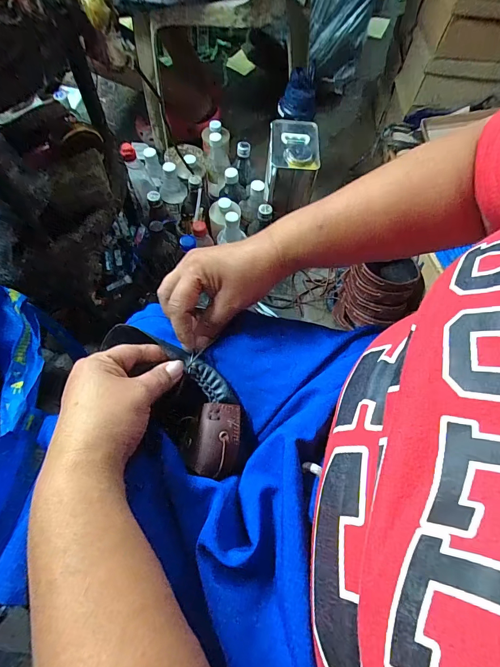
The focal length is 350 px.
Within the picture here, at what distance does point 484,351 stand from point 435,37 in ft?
3.63

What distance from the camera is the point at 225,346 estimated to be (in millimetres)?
322

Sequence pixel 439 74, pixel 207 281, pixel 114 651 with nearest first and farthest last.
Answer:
pixel 114 651
pixel 207 281
pixel 439 74

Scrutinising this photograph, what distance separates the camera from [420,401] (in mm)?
160

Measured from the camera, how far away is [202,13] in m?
0.71

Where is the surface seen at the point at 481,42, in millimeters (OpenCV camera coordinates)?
(515, -648, 782)

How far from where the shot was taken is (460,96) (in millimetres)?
885

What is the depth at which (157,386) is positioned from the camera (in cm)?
27.1

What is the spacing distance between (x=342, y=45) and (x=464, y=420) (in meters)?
1.42

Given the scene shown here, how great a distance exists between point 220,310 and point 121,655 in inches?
8.97

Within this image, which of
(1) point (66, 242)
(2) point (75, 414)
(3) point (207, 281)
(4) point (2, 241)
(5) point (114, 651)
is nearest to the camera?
(5) point (114, 651)

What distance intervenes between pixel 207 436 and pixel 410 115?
1034mm

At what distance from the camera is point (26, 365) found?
1.537 feet

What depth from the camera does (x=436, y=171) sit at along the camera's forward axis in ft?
0.91

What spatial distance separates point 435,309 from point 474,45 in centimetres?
96.3

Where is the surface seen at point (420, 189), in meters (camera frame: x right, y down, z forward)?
(0.138, -0.116, 0.283)

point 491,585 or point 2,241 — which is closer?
point 491,585

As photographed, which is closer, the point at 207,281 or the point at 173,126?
the point at 207,281

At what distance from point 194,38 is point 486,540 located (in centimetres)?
154.3

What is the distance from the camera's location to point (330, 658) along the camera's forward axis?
182 millimetres

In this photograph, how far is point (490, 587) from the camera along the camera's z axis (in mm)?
109

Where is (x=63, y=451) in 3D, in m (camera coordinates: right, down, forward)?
(-0.109, 0.069, 0.206)
